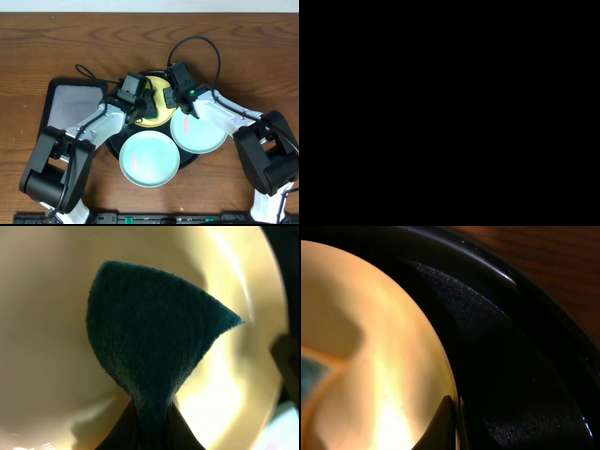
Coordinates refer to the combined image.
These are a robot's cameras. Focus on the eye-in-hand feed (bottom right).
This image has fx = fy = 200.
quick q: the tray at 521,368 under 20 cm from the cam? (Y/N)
Y.
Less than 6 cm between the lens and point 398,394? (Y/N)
N.
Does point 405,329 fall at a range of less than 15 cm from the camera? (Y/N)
Y.
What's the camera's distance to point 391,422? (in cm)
Approximately 10.6 cm.
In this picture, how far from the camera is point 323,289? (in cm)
Approximately 10.9 cm.
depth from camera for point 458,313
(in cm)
Approximately 11.8 cm.
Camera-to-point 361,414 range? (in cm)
Approximately 10.8 cm.
